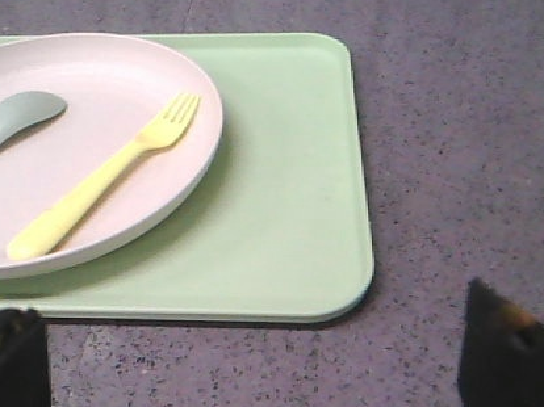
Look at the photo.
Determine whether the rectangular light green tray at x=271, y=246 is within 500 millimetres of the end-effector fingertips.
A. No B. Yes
B
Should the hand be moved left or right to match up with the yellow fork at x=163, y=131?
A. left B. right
A
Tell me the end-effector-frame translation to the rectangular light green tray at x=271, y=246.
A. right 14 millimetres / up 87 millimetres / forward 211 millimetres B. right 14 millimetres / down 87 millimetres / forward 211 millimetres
B
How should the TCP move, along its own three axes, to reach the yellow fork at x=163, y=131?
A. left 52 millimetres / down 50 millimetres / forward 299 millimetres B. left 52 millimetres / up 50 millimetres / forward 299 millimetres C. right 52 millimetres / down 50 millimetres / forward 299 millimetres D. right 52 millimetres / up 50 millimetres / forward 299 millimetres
A
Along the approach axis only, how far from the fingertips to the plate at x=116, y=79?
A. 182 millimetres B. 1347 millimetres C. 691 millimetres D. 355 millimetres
D
